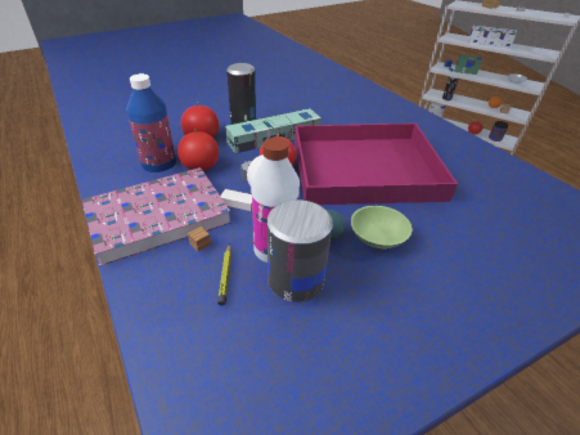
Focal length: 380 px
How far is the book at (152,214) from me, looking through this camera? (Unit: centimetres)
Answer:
about 55.9 cm
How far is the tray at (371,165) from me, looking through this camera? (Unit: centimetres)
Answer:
about 71.8 cm
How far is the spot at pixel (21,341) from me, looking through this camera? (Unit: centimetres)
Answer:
about 135.4 cm
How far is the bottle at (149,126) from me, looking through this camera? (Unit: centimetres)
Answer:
about 62.9 cm
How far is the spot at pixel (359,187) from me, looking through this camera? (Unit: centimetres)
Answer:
about 61.1 cm
